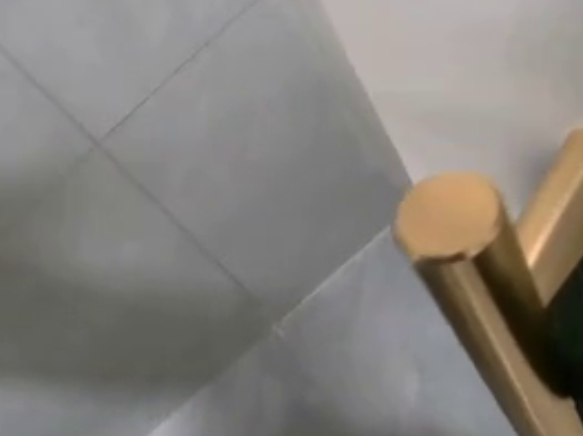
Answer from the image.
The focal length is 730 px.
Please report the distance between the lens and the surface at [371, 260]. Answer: About 0.995 metres.
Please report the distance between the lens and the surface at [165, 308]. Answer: About 0.906 metres.
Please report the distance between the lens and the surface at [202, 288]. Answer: About 0.917 metres.
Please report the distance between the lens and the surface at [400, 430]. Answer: About 0.880 metres.
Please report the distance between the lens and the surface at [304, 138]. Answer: About 0.835 metres.
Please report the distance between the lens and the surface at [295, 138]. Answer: About 0.830 metres.
